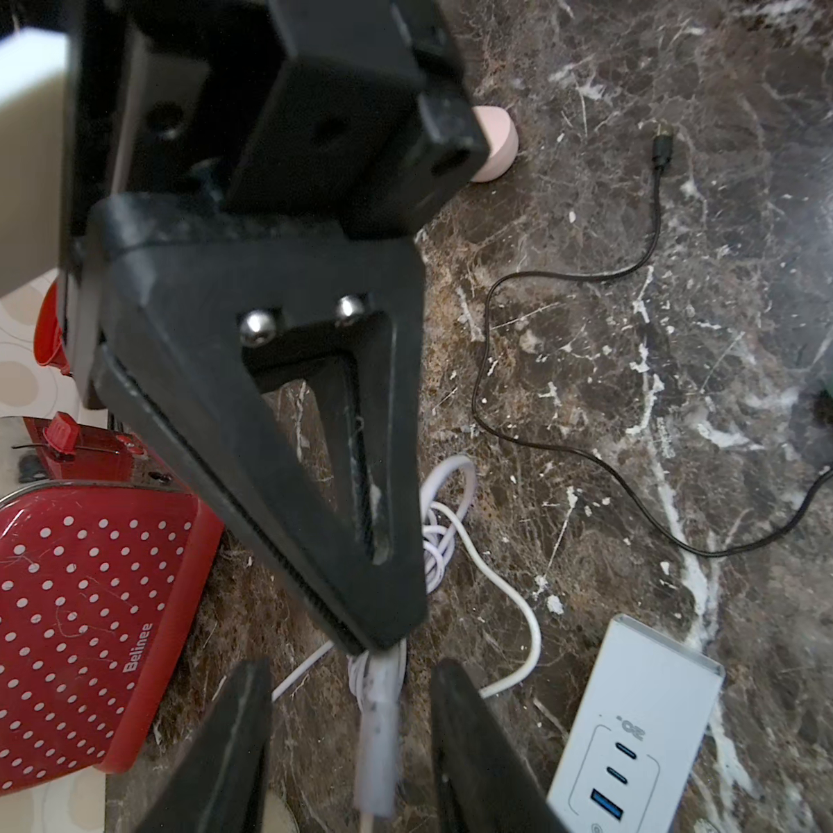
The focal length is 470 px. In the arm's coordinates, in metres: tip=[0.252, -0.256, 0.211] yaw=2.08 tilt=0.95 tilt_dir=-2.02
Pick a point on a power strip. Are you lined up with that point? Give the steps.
Power strip: pixel (638, 721)
Going straight down, the gripper lands at: (588, 596)
Offset right in the image ≈ 0.021 m
Offset up in the image ≈ -0.044 m
Image right, in the arm's axes = (cos(yaw), sin(yaw)) = (cos(2.08), sin(2.08)) = (-0.487, 0.873)
Image up, in the arm's axes = (-sin(yaw), cos(yaw)) = (-0.873, -0.487)
Move = offset right × image right + offset up × image up = 0.021 × (-0.487, 0.873) + (-0.044) × (-0.873, -0.487) = (0.028, 0.040) m
Goal = tip + move = (0.252, -0.256) + (0.028, 0.040) = (0.280, -0.216) m
Distance to move = √(0.028² + 0.040²) = 0.049 m
Lined up (within 0.02 m)? 0.049 ≥ 0.02, so no
